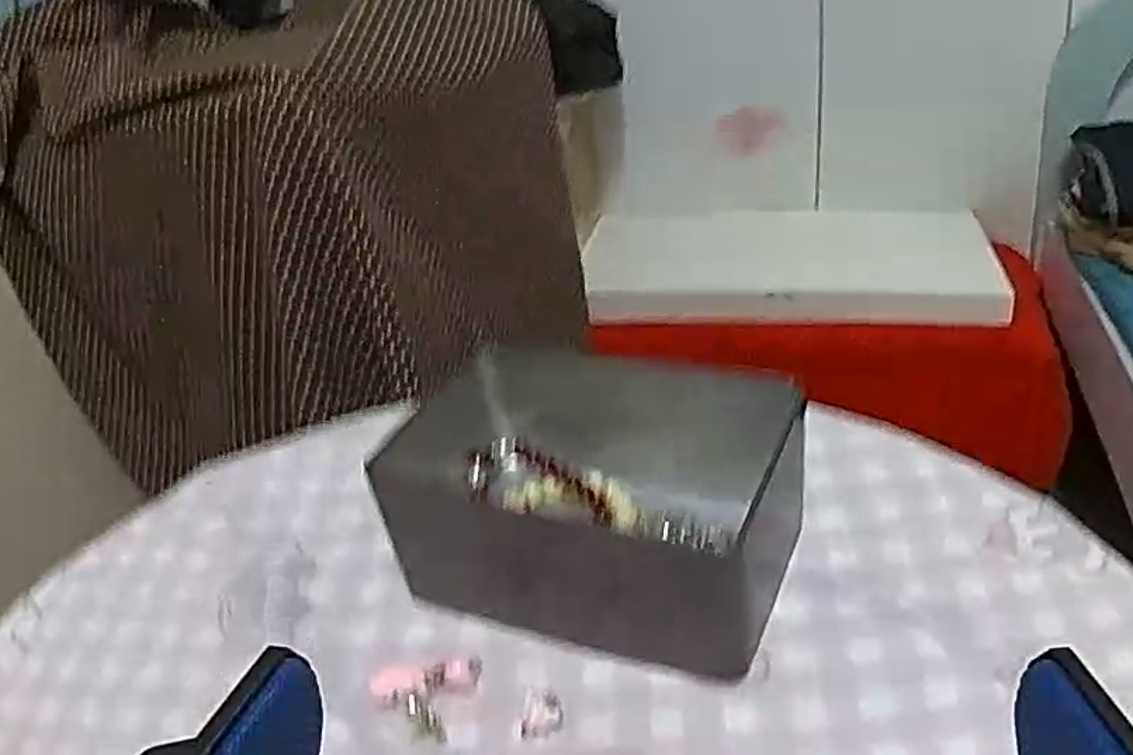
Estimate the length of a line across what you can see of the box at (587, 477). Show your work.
Real size ≈ 11.6 cm
Edges: (547, 640), (618, 354)
Size in pixels = √((618 − 547)² + (640 − 354)²) = 295 px
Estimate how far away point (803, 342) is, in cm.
115.6
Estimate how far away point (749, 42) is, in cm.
125.9
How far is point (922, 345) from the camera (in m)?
1.13
